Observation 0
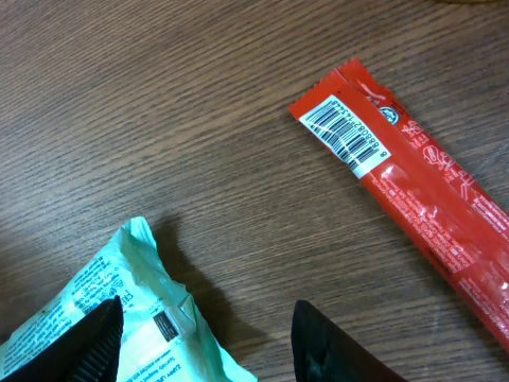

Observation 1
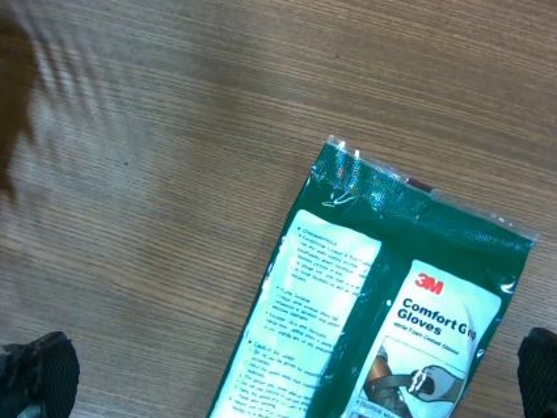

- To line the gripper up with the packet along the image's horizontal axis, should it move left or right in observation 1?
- Right
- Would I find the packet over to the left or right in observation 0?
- Right
